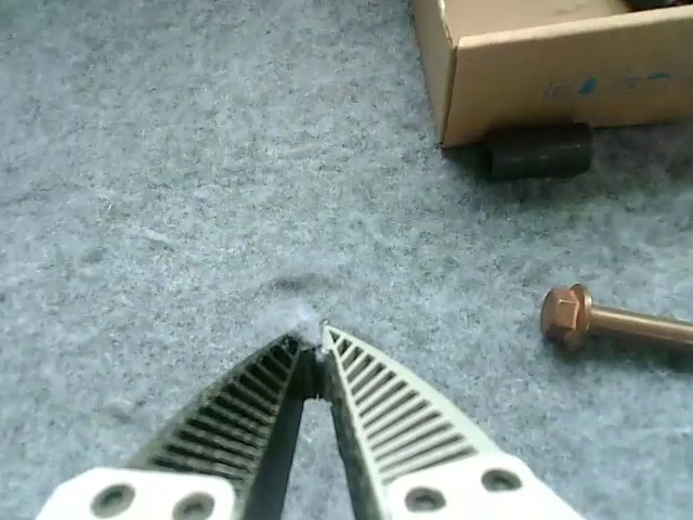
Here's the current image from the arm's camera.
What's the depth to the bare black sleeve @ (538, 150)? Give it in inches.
about 6.6 inches

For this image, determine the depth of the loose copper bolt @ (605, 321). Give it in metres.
about 0.148 metres

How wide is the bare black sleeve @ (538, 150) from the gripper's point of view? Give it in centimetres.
about 1.8 centimetres

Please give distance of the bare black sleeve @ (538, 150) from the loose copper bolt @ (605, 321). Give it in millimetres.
about 61 millimetres

